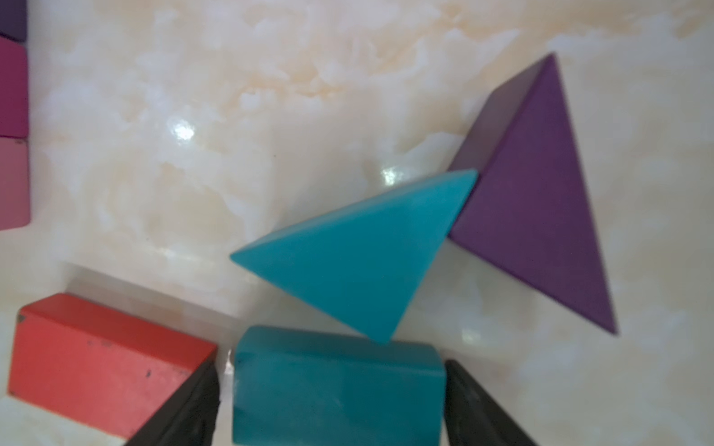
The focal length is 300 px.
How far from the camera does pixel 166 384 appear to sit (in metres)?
0.09

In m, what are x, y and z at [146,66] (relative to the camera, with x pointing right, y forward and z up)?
(-0.070, 0.093, 0.049)

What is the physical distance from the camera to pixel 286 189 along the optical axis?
98mm

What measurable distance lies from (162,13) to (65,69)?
3.9 centimetres

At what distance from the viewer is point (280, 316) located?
0.10 metres

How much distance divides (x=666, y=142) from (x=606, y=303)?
5.8 centimetres

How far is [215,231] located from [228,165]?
0.02 meters

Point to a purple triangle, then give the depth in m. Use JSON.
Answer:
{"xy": [534, 197], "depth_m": 0.069}

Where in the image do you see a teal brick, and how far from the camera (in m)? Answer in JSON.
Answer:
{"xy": [337, 401], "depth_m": 0.089}

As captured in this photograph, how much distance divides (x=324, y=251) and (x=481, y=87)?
0.07 meters

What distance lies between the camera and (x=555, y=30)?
93 millimetres

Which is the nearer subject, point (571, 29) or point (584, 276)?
point (584, 276)

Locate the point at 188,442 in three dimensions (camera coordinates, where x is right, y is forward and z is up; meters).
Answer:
(-0.044, 0.077, -0.053)

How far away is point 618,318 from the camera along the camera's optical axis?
0.10 meters

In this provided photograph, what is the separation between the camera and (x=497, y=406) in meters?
0.08

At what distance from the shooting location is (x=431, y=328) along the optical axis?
103 mm

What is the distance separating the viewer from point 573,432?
10.7cm

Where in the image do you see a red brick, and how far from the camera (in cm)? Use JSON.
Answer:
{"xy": [103, 361], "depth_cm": 8.8}

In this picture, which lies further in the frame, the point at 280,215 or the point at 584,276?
the point at 280,215
